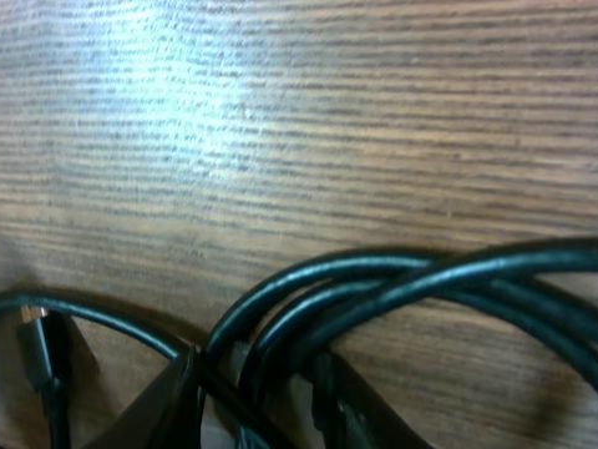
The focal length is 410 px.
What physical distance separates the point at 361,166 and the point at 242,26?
0.133 ft

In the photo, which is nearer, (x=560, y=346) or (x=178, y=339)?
(x=560, y=346)

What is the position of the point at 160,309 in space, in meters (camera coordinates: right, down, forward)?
(-0.039, 0.024, 0.111)

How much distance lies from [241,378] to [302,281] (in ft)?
0.104

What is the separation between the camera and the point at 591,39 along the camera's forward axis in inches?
2.91

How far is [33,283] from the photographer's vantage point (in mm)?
122

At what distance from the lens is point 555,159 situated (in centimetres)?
7.9

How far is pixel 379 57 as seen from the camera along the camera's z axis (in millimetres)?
83

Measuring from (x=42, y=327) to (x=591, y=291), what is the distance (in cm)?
13.8

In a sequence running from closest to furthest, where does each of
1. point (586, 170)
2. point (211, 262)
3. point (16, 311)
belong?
point (586, 170)
point (211, 262)
point (16, 311)

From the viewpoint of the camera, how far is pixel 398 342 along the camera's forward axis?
0.312ft

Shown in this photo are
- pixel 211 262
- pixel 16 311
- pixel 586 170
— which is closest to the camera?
pixel 586 170

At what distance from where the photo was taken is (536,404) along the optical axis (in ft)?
0.295

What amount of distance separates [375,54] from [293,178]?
0.101ft

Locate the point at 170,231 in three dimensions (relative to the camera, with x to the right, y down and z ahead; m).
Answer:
(-0.034, 0.002, 0.105)

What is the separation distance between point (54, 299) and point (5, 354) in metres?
0.040

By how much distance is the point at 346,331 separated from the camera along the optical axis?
0.097 meters

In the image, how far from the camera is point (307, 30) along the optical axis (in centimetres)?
8.5

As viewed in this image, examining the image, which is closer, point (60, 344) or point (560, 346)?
point (560, 346)

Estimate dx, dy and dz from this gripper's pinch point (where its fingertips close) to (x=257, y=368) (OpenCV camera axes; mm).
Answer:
(-2, 1, 6)

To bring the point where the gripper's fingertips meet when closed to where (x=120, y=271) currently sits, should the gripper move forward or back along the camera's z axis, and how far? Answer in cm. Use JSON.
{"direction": "forward", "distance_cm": 1.7}

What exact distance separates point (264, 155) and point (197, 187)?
0.020m

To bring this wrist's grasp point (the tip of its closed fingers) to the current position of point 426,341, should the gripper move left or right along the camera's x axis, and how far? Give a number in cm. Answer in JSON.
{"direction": "right", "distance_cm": 3.7}

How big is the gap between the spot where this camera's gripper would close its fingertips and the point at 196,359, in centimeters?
1.6

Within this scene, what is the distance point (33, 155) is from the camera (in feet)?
0.365

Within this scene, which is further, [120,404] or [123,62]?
[120,404]

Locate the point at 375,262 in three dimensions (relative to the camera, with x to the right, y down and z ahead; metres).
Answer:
(0.016, 0.008, 0.089)
